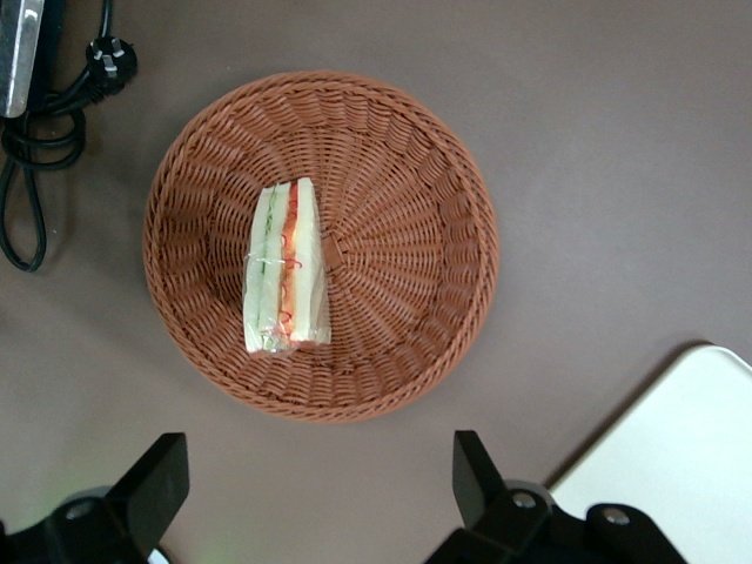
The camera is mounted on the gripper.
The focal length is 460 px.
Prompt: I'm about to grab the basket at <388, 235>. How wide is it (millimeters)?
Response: roughly 290 mm

